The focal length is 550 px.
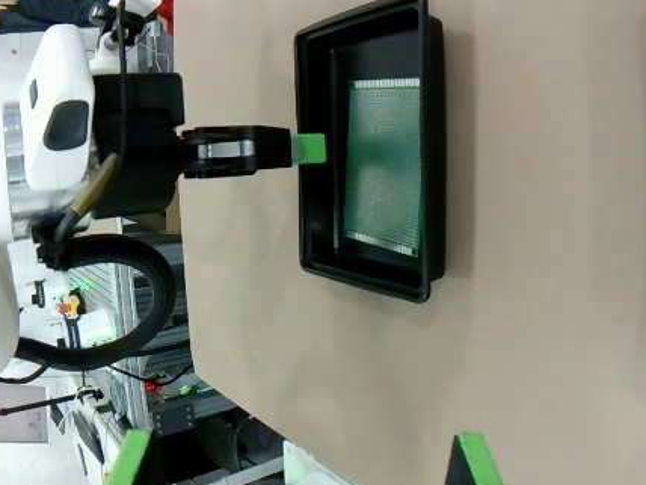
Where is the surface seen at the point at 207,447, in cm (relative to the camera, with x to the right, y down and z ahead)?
(-52.1, 92.5, 227.9)

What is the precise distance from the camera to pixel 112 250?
0.320 m

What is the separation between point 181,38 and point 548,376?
579mm

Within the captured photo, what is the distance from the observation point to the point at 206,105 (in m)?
0.597

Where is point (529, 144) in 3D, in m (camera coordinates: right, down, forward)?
(0.116, -0.057, 0.287)

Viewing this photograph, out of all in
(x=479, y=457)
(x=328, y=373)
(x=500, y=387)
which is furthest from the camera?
(x=328, y=373)

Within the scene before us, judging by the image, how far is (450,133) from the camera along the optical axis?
333mm

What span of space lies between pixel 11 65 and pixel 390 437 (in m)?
3.244

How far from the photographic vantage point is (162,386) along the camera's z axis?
1791mm

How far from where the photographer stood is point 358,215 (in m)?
0.409

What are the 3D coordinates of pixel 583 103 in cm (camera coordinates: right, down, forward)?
(13.7, -7.5, 25.7)

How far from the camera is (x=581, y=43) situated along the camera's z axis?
0.251 metres

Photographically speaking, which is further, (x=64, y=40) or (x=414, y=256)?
(x=414, y=256)

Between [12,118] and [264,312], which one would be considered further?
[264,312]

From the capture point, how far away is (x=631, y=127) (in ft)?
0.776

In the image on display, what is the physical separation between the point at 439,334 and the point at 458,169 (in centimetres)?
11.0

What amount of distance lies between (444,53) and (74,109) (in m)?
0.223

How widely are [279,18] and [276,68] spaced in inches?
1.87

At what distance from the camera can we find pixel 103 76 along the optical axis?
0.282 metres

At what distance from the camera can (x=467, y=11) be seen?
308 mm

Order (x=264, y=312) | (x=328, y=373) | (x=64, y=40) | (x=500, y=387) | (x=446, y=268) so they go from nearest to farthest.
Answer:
(x=64, y=40), (x=500, y=387), (x=446, y=268), (x=328, y=373), (x=264, y=312)

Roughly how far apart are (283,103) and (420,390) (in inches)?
10.78

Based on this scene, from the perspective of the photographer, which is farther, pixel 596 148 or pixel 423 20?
pixel 423 20
